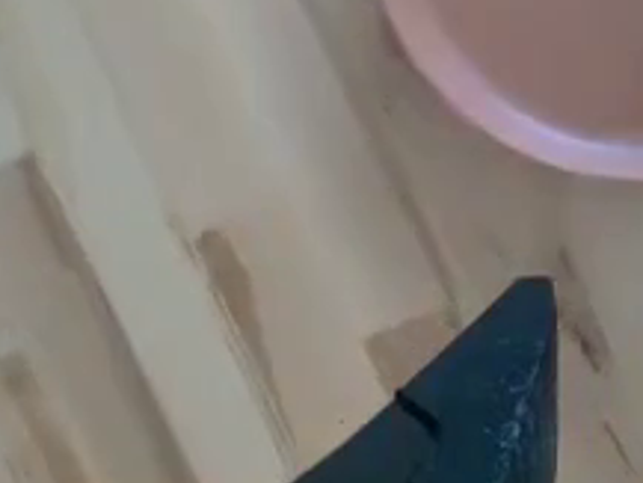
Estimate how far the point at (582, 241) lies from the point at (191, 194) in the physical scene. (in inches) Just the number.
6.1
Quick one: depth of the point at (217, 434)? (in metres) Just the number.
0.416
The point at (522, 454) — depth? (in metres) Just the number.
0.070
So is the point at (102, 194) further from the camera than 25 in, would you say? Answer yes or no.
No
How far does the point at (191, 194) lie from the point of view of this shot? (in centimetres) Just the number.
39.7
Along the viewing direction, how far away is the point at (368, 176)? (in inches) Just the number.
14.6
